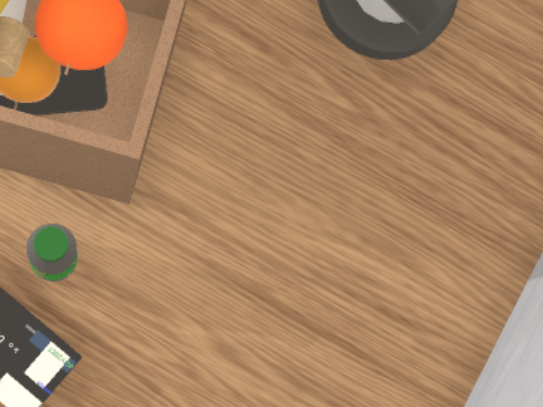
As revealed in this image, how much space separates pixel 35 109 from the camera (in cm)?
122.1

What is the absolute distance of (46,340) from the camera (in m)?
1.160

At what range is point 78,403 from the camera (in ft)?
3.915

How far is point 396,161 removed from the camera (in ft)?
4.197

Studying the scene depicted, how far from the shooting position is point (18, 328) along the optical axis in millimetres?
1158

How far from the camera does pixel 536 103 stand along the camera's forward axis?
1311 millimetres

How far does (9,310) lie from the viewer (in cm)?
115.9

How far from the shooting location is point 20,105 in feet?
3.998

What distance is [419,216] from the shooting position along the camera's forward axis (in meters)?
1.273
